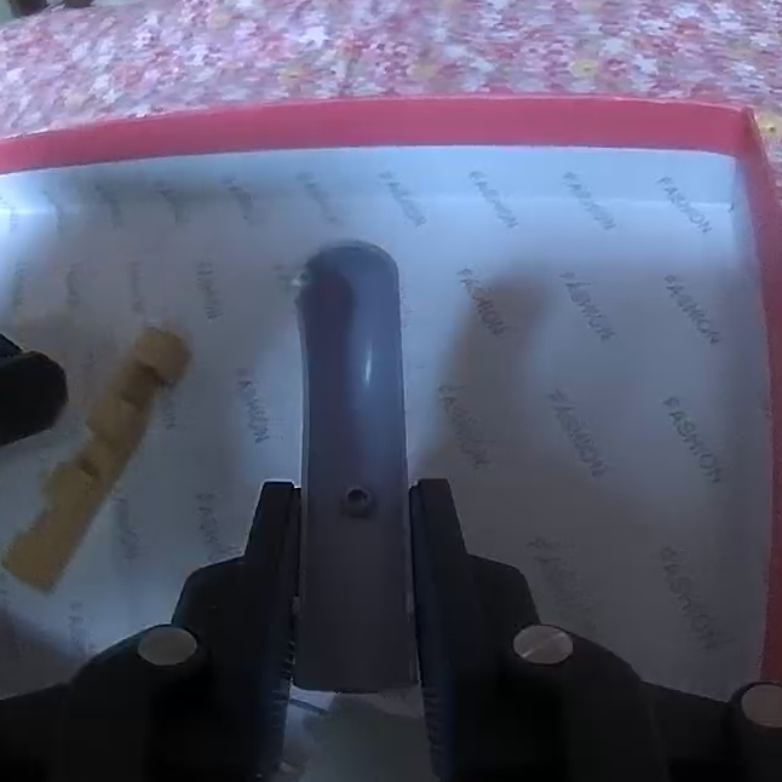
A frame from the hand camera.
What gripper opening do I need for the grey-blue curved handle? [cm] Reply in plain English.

1.7 centimetres or so.

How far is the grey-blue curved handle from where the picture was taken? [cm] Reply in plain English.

The grey-blue curved handle sits about 10.5 centimetres away.

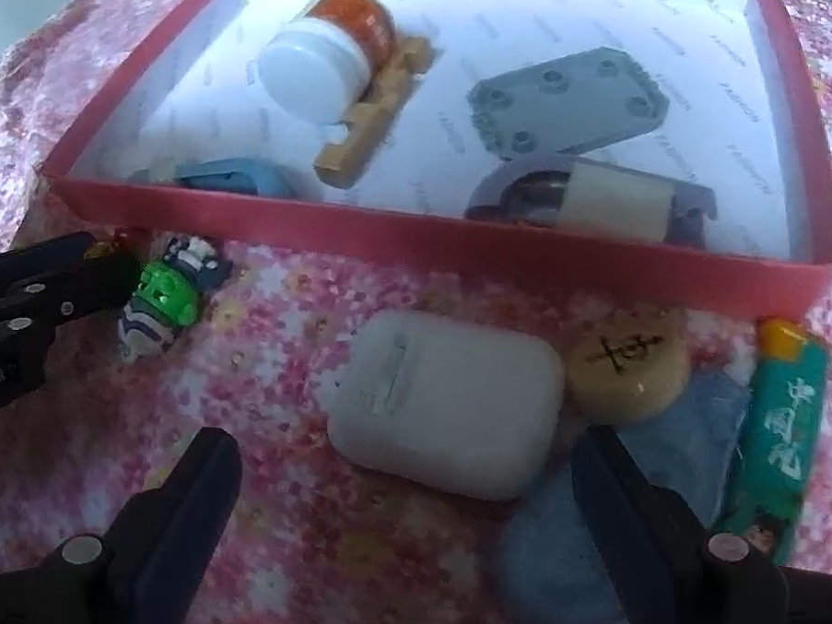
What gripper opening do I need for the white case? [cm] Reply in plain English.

5.2 centimetres or so.

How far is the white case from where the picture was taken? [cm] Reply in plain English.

The white case sits about 13.0 centimetres away.

